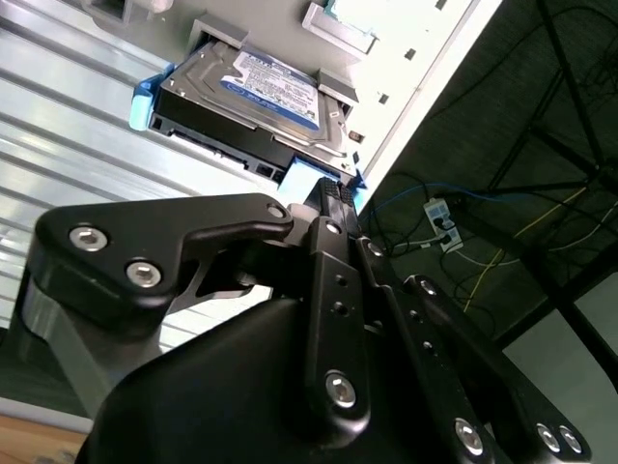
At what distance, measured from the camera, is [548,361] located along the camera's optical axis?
1537mm

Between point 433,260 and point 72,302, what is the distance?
4.897 feet

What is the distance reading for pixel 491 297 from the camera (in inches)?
61.86

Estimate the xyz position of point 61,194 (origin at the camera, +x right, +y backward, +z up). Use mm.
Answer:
(-245, -375, 35)

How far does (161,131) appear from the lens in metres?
0.180

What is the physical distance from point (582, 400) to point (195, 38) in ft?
5.649

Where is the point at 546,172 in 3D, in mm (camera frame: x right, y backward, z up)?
(778, -1236, 188)

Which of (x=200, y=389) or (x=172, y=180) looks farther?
(x=172, y=180)

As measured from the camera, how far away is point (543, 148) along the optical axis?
1190 millimetres

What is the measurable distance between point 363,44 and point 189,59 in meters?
0.139

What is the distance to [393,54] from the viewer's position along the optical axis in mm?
300

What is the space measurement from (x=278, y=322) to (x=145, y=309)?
2.8cm

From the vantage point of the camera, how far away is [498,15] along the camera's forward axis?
1.006m

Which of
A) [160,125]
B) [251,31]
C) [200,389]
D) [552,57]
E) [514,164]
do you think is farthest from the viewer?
[514,164]

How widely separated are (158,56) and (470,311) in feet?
5.325

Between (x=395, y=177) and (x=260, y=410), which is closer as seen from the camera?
(x=260, y=410)

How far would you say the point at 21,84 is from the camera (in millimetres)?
316

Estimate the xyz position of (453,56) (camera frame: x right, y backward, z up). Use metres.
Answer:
(0.117, -0.304, 0.139)

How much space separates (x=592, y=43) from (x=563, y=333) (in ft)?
3.445

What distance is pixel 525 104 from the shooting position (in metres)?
1.134

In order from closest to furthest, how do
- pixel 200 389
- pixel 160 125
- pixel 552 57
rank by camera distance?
pixel 200 389 < pixel 160 125 < pixel 552 57

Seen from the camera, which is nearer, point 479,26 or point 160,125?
point 160,125

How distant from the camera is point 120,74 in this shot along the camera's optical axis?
31.1 centimetres
